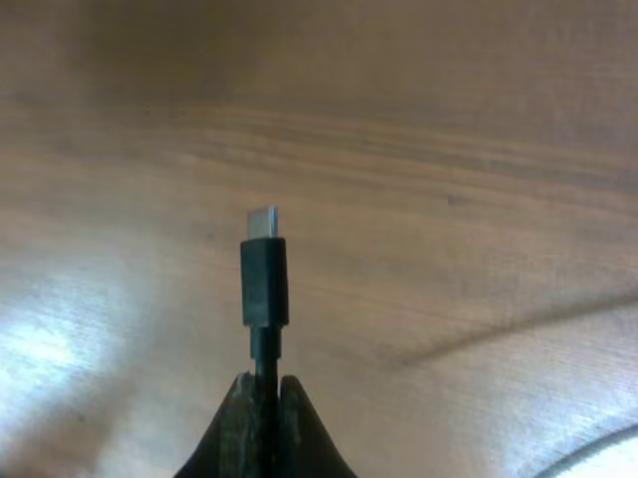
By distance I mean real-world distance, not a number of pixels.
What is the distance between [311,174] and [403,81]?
0.253ft

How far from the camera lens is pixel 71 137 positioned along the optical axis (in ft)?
1.058

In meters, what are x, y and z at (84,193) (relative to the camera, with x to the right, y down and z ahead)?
(-0.185, -0.036, 0.323)

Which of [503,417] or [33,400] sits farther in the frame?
[33,400]

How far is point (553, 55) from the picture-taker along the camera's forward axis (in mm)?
241

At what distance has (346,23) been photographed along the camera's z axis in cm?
26.6

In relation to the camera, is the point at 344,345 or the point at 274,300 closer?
the point at 274,300

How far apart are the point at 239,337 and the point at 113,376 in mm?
119

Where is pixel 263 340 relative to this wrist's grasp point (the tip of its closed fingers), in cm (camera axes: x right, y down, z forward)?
(-0.3, -1.0, 1.0)

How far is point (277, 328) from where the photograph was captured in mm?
106

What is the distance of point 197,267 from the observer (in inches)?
11.90

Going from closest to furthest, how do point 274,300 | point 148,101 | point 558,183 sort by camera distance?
point 274,300
point 558,183
point 148,101

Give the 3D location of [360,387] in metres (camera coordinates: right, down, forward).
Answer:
(0.026, 0.095, 0.279)

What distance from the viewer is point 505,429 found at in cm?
26.0

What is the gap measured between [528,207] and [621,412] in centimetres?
11.9

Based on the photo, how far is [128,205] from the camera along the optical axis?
0.313 meters

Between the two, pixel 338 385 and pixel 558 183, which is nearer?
pixel 558 183

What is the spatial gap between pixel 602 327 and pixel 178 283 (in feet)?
0.855

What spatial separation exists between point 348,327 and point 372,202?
0.264ft

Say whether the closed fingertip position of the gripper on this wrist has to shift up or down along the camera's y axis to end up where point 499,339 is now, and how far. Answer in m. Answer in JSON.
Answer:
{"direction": "down", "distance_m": 0.023}

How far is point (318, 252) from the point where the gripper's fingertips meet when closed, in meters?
0.188

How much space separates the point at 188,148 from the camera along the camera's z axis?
0.297m

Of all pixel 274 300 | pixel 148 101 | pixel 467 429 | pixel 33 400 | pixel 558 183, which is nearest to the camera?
pixel 274 300

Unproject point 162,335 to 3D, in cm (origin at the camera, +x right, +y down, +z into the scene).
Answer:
(-11.7, 7.2, 31.4)

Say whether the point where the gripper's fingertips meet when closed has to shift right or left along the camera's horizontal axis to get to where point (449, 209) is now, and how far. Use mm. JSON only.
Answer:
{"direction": "right", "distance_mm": 85}

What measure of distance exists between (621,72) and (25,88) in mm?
408

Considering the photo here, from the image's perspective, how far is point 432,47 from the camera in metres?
0.255
